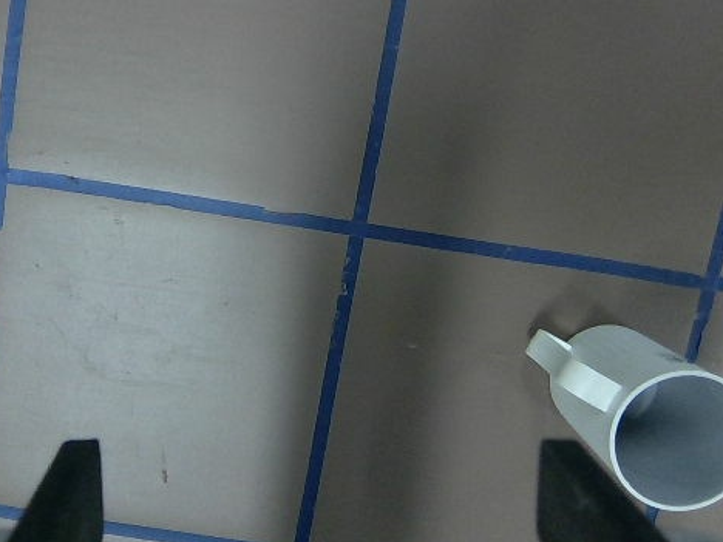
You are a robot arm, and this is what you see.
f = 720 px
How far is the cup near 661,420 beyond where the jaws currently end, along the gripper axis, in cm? 29.7
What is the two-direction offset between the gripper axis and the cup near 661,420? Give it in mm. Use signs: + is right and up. +248, -121
